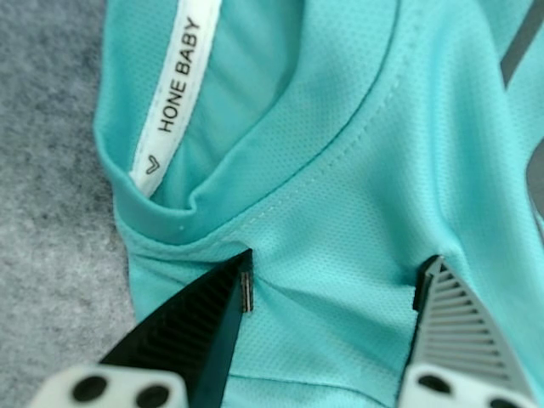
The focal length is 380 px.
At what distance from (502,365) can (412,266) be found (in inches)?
1.65

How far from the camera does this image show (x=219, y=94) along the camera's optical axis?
104 millimetres

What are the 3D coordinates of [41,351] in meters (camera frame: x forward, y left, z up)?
(0.134, 0.080, -0.051)

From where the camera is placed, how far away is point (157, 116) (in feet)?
0.340

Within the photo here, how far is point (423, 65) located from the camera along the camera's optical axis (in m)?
0.097

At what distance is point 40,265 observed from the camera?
12.2 cm

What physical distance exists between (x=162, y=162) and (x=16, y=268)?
0.061 meters

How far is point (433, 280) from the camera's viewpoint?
0.350 feet

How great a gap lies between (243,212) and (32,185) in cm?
6.2

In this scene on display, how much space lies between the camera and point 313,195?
4.33 inches

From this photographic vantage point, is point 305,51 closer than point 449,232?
Yes

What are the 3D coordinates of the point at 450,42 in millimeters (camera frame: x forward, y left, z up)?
(99, -46, 41)

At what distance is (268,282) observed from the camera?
123 millimetres

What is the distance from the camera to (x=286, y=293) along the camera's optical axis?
12.4 centimetres

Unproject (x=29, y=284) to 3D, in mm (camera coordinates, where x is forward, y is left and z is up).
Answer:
(124, 78, -26)

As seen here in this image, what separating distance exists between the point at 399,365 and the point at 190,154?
0.098 metres

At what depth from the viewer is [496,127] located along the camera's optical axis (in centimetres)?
10.3

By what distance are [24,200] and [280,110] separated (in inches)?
3.16

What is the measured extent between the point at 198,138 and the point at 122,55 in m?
0.028

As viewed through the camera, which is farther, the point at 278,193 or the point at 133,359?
the point at 278,193
